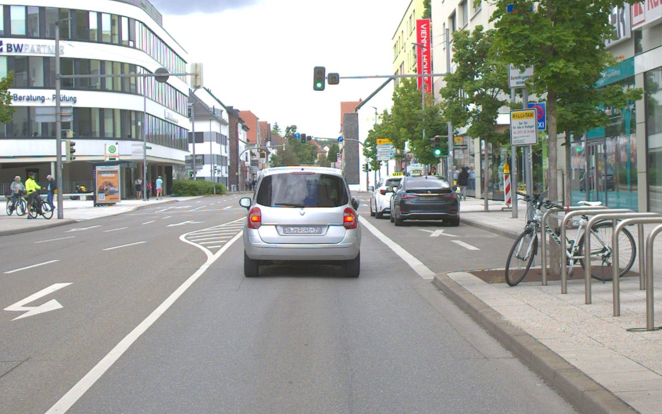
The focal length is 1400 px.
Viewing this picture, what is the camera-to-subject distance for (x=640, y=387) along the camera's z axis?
904 centimetres

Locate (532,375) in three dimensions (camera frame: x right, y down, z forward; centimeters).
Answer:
(152, 126, 1053)

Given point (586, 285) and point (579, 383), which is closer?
point (579, 383)

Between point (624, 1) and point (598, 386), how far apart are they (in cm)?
902

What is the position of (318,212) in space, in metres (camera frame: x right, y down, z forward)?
(-0.17, 0.07, 18.86)

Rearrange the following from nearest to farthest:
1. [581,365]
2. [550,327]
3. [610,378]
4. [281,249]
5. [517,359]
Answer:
1. [610,378]
2. [581,365]
3. [517,359]
4. [550,327]
5. [281,249]

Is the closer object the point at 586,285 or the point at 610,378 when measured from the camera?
the point at 610,378

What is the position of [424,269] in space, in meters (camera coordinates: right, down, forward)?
(1.44, 0.96, 21.60)

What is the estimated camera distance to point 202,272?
20.7 metres

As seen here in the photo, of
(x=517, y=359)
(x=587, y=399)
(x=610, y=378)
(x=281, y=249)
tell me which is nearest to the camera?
(x=587, y=399)

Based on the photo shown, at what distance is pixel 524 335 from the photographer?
12.0 meters

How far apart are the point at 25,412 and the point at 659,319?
632 cm

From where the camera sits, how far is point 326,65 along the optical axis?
5977 centimetres

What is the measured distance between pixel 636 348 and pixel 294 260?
850cm

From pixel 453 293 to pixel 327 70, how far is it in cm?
4294

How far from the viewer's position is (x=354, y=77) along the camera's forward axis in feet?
197

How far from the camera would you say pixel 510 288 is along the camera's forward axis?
16.5 metres

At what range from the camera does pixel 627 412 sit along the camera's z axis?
323 inches

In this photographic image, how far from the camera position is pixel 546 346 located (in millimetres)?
11224

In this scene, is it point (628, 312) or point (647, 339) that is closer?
point (647, 339)

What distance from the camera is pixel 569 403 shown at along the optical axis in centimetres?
925

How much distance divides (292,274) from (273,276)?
29 cm

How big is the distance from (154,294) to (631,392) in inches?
357
